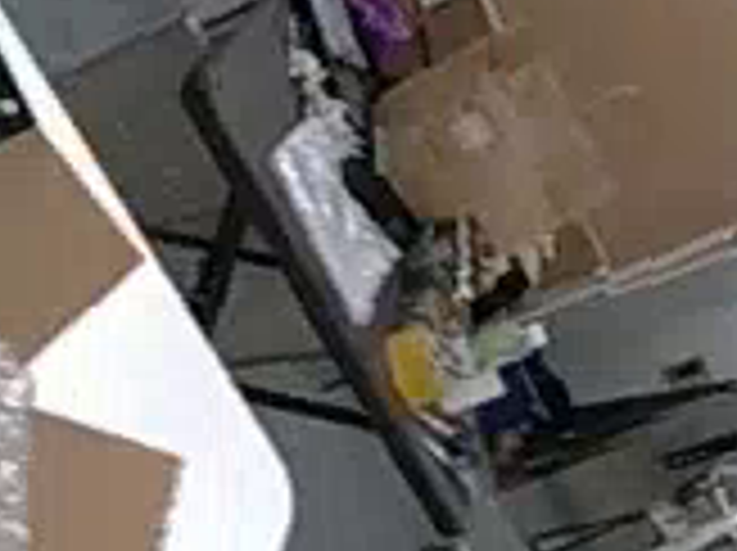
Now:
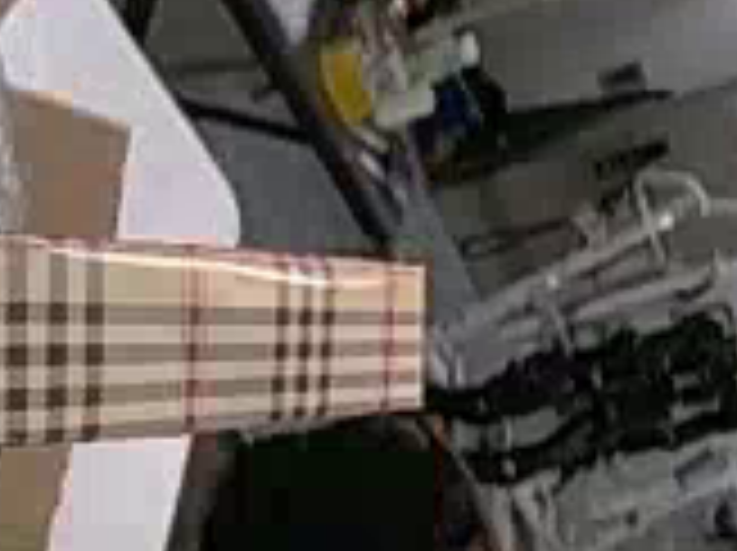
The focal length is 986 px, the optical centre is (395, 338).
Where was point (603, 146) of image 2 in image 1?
[674, 439]
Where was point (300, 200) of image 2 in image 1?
[364, 492]
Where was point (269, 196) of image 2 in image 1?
[332, 489]
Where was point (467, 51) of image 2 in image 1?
[535, 337]
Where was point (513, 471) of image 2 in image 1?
out of view
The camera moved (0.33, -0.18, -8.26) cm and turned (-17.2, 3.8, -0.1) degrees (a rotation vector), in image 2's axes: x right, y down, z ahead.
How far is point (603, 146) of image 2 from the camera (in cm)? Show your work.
Same point in image 1: (674, 439)
Lens distortion: small
Corrected for the turn = (674, 439) rotated by (17.2, -3.8, 0.1) degrees = (608, 141)
Parallax in x = 608 - 603 = 5 px, too small to triangulate
Estimated depth ≈ 492.2 cm
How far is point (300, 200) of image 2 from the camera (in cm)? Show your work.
Same point in image 1: (364, 492)
Lens distortion: small
Corrected for the turn = (364, 492) rotated by (17.2, -3.8, 0.1) degrees = (298, 194)
Parallax in y = 194 - 200 = -6 px, too small to triangulate
Estimated depth ≈ 325.7 cm
